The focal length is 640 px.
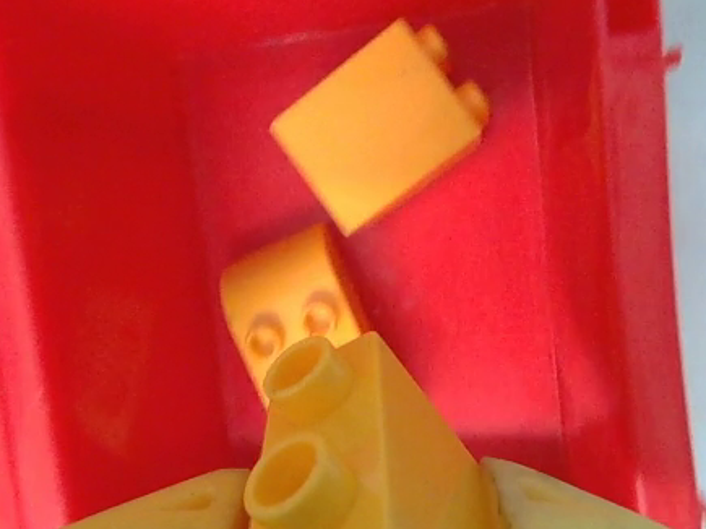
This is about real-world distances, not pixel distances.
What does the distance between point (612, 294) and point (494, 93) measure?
82 millimetres

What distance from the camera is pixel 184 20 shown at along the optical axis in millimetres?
154

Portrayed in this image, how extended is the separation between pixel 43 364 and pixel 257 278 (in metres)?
0.059

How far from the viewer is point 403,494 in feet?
0.216

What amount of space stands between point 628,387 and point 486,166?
8.4 centimetres

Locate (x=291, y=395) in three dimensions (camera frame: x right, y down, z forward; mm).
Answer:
(-8, 16, 78)

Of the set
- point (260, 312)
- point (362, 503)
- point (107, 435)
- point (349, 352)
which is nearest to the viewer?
point (362, 503)

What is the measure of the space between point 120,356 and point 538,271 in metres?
0.108

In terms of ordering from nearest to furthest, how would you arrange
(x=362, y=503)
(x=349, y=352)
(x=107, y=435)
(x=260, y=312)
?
(x=362, y=503)
(x=349, y=352)
(x=107, y=435)
(x=260, y=312)

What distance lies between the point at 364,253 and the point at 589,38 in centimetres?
9.3

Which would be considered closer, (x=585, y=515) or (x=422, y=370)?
(x=585, y=515)

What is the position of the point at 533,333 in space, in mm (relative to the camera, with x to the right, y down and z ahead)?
(50, 19, 175)

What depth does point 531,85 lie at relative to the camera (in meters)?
0.168

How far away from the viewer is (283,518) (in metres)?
0.060

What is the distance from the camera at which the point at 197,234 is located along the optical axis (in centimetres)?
18.3

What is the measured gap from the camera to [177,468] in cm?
16.1

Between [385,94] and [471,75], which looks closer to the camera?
[385,94]

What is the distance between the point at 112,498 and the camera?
13.4 cm

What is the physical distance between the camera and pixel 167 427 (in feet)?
0.518

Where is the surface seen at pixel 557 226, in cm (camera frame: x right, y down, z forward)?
(5.1, -0.9, 15.8)

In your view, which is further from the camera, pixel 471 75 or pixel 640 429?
pixel 471 75

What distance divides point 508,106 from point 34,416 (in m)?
0.133

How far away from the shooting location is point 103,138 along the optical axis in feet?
0.472
